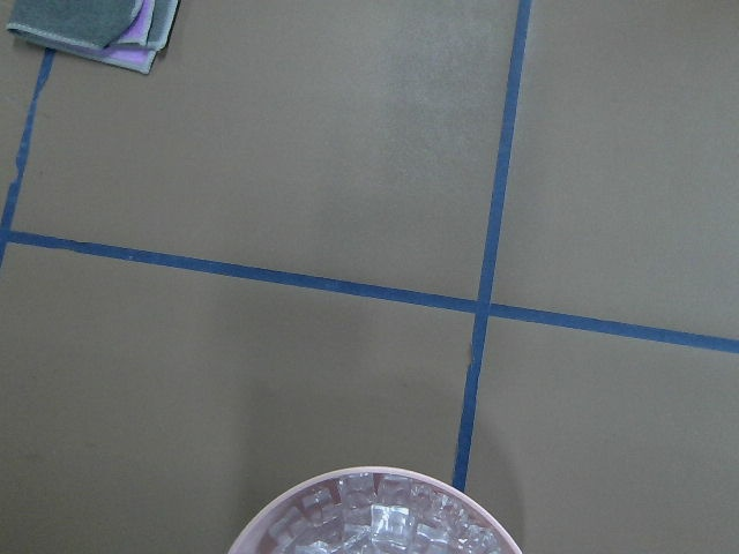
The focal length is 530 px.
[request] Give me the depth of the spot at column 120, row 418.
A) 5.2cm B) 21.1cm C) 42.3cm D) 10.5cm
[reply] C
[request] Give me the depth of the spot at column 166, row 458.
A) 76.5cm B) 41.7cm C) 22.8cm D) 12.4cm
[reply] B
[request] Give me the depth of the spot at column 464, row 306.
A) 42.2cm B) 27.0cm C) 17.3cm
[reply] A
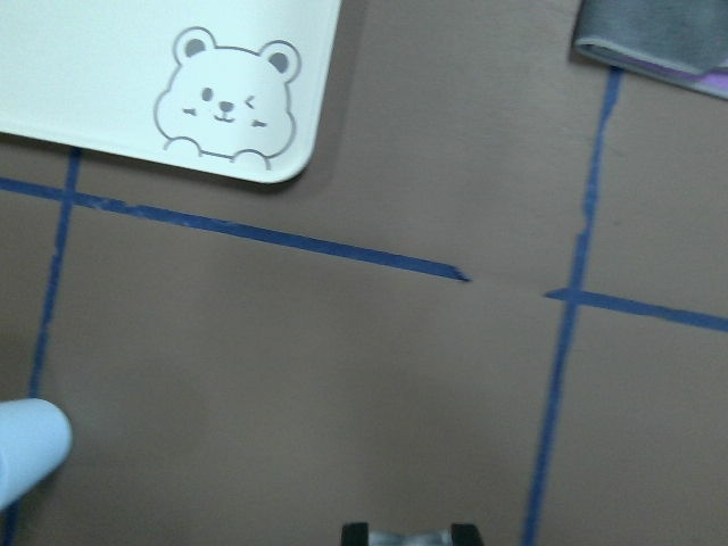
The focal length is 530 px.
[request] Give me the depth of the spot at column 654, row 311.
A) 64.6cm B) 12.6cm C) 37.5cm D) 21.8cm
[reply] C
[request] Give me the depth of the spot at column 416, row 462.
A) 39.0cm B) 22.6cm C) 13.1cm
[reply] A
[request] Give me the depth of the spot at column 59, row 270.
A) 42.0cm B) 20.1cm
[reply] A
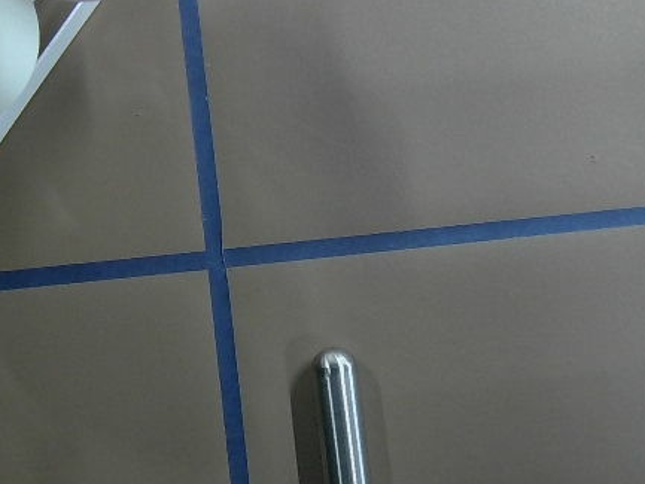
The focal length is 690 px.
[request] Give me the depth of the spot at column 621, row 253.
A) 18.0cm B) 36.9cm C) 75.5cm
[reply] B
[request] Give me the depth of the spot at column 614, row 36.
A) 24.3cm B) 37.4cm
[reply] B
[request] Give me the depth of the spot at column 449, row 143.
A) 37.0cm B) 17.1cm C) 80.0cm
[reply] A
